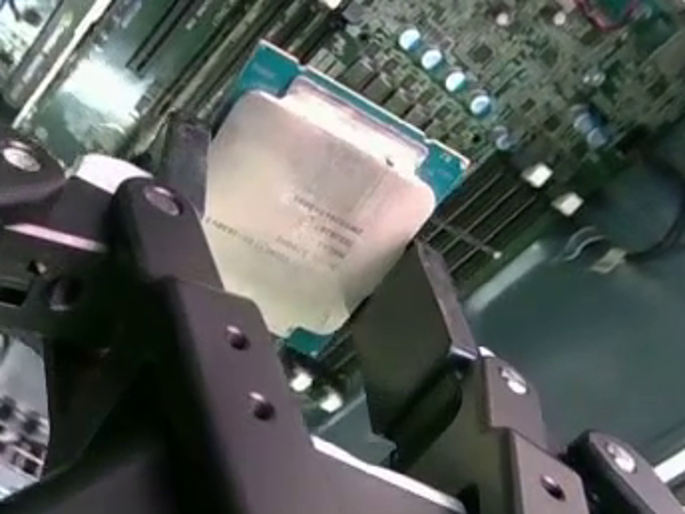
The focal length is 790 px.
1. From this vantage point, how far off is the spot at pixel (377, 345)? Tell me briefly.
Estimated at 15.6 centimeters.
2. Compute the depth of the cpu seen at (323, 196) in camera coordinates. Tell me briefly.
Its depth is about 15.1 centimeters.
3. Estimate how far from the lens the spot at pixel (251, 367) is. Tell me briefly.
The depth is 8.7 centimeters.
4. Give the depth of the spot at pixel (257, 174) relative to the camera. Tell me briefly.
14.8 centimeters, roughly.
